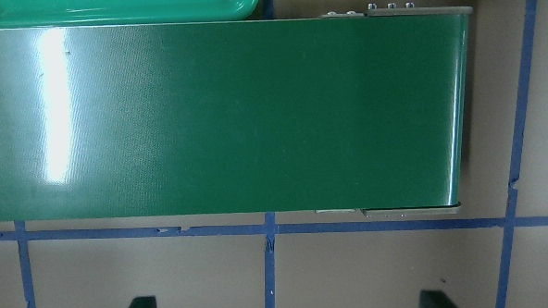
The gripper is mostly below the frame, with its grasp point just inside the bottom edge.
Prompt: Would you say the glossy dark-green conveyor belt at column 327, row 113 is less than 10in from the gripper's fingertips?
Response: Yes

